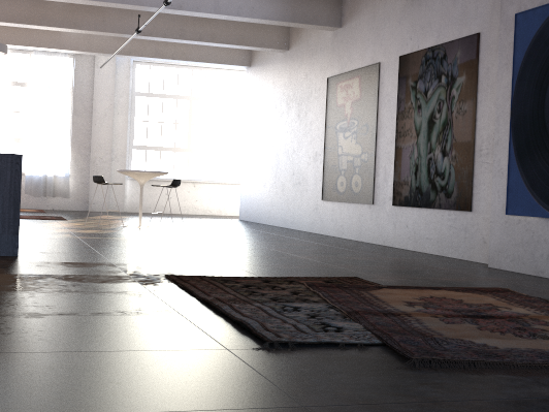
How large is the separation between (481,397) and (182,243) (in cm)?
853

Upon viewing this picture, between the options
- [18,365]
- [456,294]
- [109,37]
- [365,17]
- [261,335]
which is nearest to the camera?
[18,365]

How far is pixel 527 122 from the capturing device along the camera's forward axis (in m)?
9.18

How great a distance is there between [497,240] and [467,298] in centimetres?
345

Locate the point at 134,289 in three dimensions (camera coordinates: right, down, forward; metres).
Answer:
(-0.97, 0.58, 6.41)

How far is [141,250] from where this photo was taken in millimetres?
10158

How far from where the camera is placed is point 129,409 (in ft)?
9.94

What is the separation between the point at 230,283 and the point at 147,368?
319 cm

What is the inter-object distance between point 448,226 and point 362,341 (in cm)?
700

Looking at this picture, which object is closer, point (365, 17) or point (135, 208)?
point (365, 17)

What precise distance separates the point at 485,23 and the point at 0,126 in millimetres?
14294

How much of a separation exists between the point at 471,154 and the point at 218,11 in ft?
18.2

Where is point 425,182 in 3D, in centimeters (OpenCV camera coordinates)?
(198, -31, 1189)

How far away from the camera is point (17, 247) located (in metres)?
8.73

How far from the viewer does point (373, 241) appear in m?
13.5

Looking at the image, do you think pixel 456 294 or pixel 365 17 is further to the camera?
pixel 365 17

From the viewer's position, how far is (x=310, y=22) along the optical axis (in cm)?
1498

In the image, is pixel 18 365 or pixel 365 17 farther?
pixel 365 17

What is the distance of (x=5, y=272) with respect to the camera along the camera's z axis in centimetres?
725

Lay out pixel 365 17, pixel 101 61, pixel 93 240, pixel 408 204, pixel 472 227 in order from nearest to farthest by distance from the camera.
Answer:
pixel 472 227 → pixel 93 240 → pixel 408 204 → pixel 365 17 → pixel 101 61

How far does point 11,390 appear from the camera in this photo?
3237mm

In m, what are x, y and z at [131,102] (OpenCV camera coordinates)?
(-3.55, -2.57, 22.91)

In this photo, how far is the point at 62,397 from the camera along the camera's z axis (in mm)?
3170
